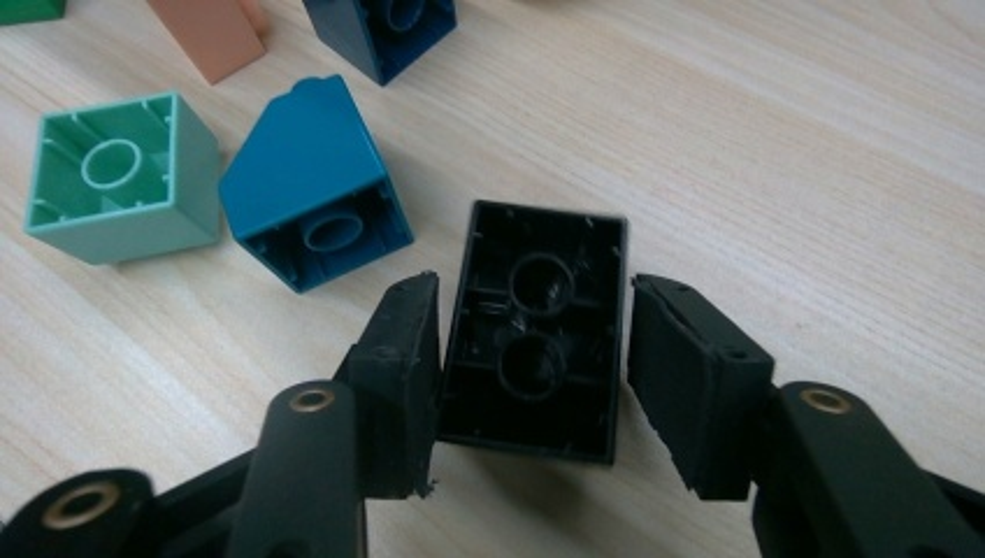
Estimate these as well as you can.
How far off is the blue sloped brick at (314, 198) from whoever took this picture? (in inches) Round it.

roughly 4 inches

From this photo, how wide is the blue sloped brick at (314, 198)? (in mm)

roughly 31 millimetres

